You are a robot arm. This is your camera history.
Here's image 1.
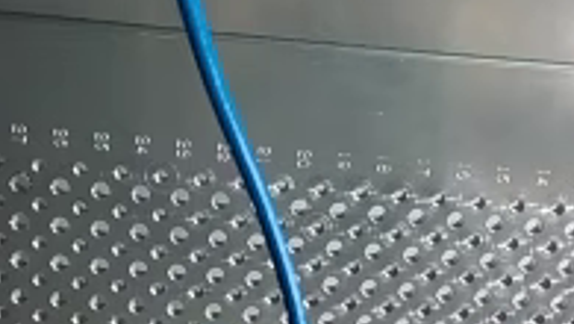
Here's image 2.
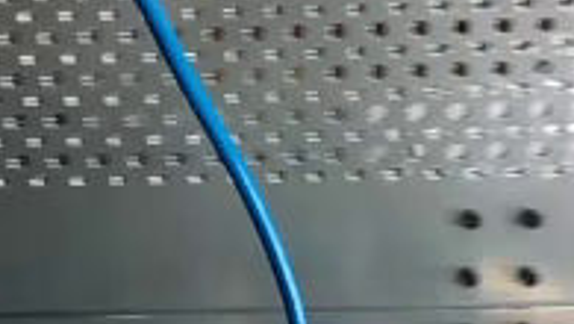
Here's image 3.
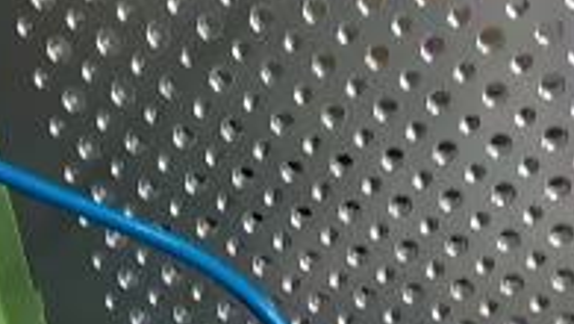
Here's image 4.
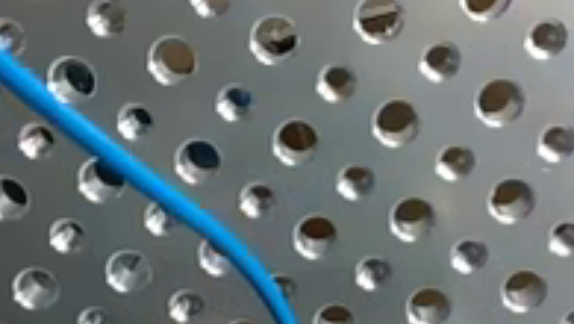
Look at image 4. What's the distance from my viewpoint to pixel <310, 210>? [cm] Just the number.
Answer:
17.9
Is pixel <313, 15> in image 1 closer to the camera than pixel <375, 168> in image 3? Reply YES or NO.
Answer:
NO
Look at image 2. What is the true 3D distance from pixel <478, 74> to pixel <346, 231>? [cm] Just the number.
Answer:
10.1
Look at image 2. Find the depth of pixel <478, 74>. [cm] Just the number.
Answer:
43.8
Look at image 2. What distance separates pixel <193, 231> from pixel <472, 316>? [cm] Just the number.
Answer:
15.1
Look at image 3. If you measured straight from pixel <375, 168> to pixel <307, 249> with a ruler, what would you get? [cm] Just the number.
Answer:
4.5
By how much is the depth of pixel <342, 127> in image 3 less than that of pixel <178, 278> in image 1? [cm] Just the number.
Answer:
11.5
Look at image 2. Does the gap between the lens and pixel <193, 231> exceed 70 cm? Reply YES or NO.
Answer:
NO
